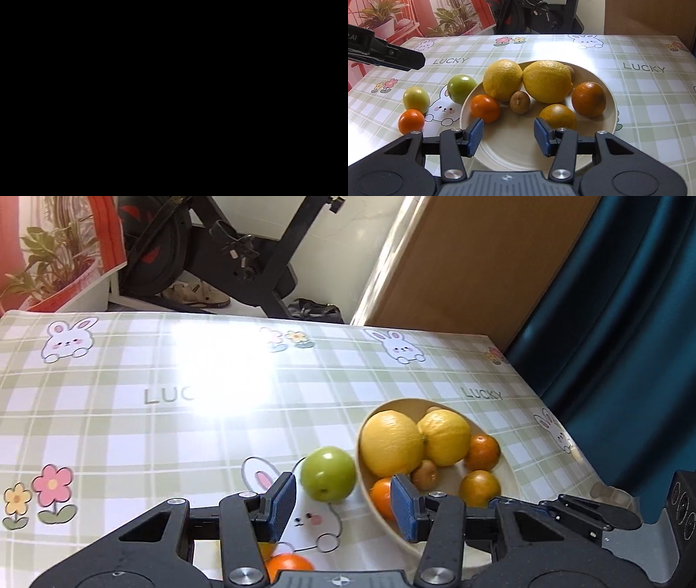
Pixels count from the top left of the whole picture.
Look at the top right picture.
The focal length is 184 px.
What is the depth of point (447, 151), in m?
0.072
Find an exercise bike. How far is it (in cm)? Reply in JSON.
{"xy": [532, 0], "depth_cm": 86.2}
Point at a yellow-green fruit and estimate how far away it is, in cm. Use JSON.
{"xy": [416, 99], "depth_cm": 25.1}
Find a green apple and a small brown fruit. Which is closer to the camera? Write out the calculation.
Green apple: pixel (460, 87), depth: about 25.3 cm
Small brown fruit: pixel (520, 102), depth: about 22.0 cm
Depths: 22.0 < 25.3
Answer: small brown fruit
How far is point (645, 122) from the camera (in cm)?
17.8
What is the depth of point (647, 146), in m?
0.152
